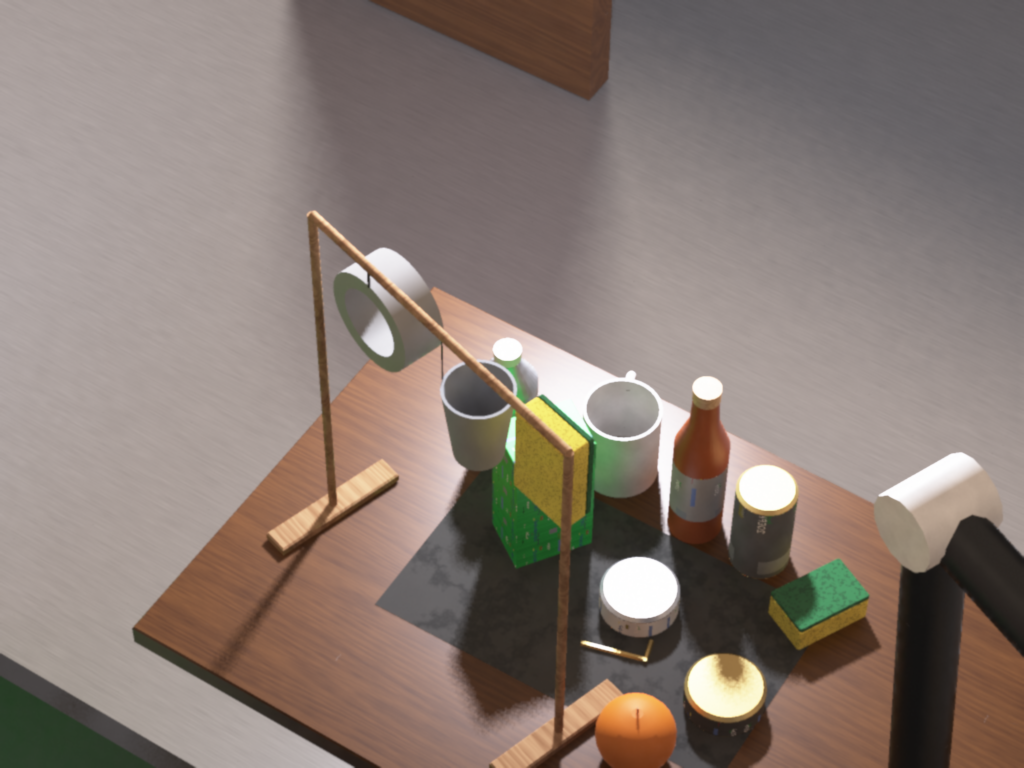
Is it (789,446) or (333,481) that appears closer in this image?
(333,481)

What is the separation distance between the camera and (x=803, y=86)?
15.053 feet

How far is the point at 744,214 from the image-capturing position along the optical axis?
4402mm

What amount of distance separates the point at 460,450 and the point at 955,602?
52.4cm

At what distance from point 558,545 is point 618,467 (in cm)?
10.8

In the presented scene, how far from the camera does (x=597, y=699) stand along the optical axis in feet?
9.264

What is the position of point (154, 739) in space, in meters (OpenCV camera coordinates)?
(-0.493, 0.491, 3.768)

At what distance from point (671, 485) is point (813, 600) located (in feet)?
0.641

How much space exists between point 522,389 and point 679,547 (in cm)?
24.3

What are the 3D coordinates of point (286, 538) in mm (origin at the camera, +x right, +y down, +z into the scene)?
(-244, 167, 2951)

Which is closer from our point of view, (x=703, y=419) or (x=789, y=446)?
(x=703, y=419)

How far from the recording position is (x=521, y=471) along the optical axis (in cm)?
254.0

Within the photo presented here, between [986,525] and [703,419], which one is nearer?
[986,525]

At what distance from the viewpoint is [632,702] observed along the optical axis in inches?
108.19

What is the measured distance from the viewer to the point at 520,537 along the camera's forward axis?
290.1cm

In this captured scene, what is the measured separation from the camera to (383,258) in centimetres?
263.1

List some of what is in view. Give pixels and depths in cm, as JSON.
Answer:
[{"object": "hex key", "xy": [622, 653], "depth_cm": 286.8}, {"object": "cup", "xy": [477, 415], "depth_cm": 264.2}]

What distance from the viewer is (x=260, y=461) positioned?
13.374ft
